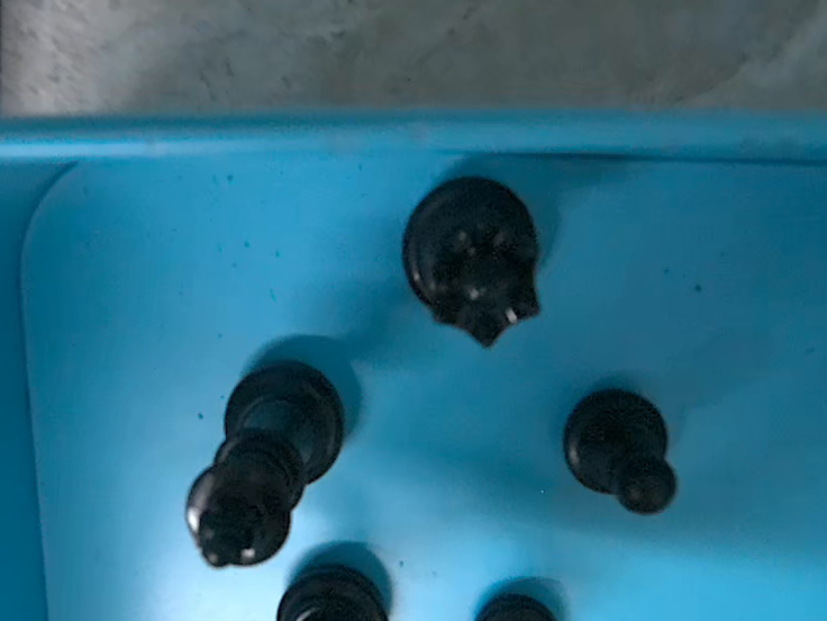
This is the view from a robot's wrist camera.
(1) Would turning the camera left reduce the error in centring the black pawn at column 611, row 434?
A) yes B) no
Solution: B)
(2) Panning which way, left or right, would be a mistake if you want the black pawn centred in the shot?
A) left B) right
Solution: A)
